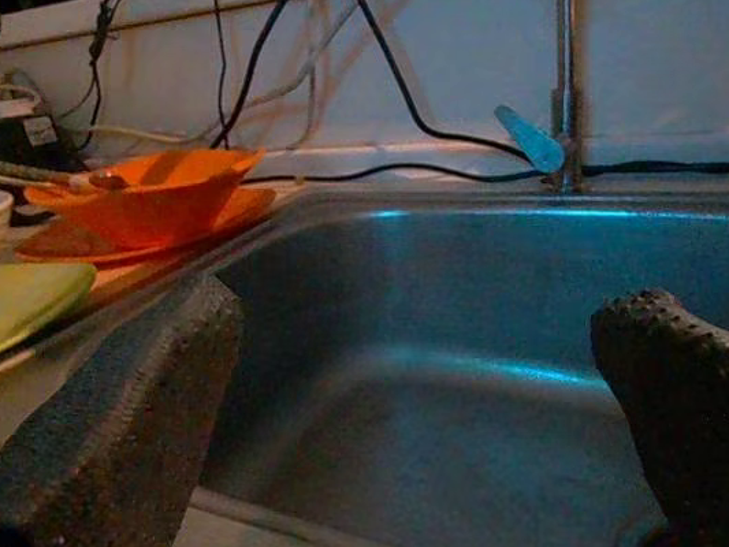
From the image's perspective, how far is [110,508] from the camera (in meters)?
0.061

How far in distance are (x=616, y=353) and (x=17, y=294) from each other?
39.0 centimetres

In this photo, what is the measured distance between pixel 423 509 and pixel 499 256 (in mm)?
212

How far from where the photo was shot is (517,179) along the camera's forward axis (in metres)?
0.513

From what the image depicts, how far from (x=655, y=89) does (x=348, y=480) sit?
40.5 centimetres

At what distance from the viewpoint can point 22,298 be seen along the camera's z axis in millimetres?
363

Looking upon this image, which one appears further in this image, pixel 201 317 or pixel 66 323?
pixel 66 323

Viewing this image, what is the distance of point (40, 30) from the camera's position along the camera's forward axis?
732mm

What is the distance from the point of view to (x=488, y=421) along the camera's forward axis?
46.6 cm

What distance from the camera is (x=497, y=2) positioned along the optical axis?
1.501 feet

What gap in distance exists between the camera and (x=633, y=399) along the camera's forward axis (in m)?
0.088

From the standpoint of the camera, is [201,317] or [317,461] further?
[317,461]

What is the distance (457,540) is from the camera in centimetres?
38.1

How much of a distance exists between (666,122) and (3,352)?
1.659 ft

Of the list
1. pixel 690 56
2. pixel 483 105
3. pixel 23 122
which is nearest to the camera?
pixel 690 56

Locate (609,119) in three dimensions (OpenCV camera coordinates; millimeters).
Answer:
(213, -134, 468)

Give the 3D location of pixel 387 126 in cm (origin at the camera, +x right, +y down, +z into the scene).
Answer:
(2.3, -15.1, 56.0)

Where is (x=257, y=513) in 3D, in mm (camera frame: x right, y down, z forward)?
(-34, 77, 180)

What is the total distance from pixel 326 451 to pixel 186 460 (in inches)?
15.87

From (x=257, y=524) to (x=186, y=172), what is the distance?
434mm

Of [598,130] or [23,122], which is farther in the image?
[23,122]

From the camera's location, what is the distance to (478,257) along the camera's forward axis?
0.479 m

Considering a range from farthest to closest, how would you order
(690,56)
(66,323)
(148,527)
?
(690,56), (66,323), (148,527)
